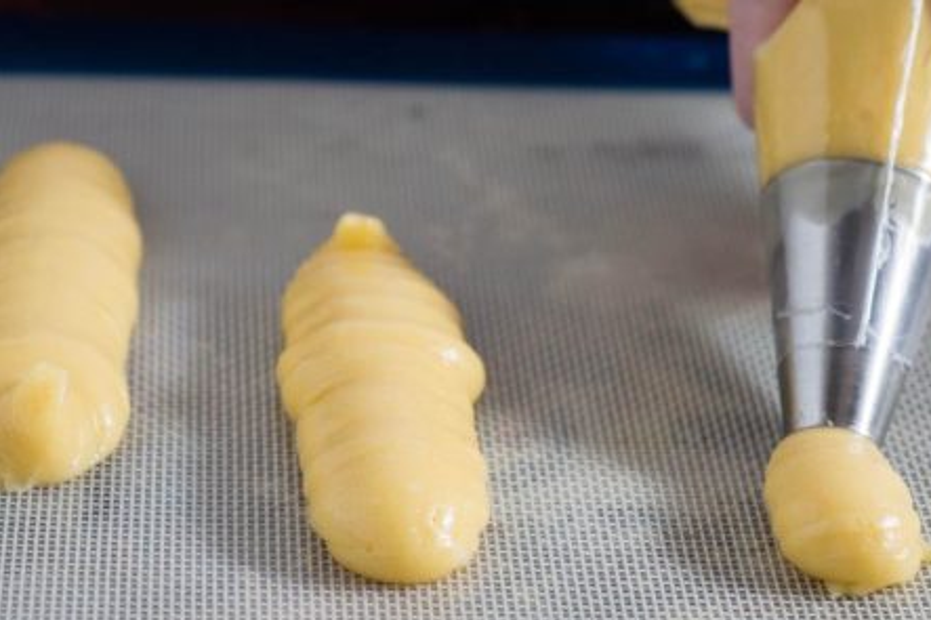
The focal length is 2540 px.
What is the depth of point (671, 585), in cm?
47.1
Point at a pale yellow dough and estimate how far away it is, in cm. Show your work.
Location: (381, 408)
Opposite edges: (347, 215), (419, 581)
Size in the image = sqrt((419 - 347)^2 + (581 - 215)^2) = 373 px
True size: about 7.1 cm
Distance = focal length * true size / size in the image = 2540 * 7.1 / 373 = 48.3 cm
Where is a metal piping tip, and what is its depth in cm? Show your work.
Location: (852, 286)
Opposite edges: (833, 425), (869, 162)
Size in the image = sqrt((869 - 833)^2 + (425 - 162)^2) = 265 px
True size: about 5.1 cm
Distance = focal length * true size / size in the image = 2540 * 5.1 / 265 = 48.9 cm
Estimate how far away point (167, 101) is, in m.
0.587
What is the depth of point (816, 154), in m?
0.497
